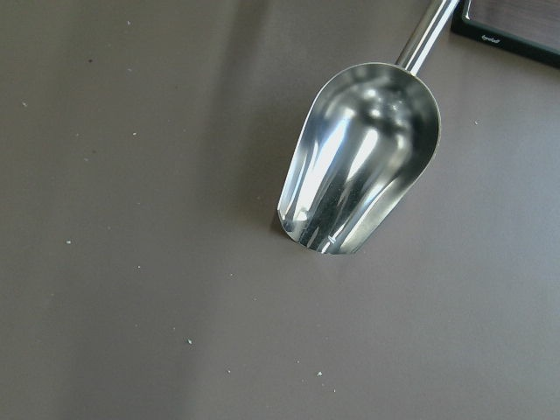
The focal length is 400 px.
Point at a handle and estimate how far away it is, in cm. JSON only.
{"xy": [423, 38], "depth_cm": 29.6}
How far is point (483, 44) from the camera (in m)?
0.359
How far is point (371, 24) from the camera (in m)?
0.350
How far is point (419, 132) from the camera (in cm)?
30.5
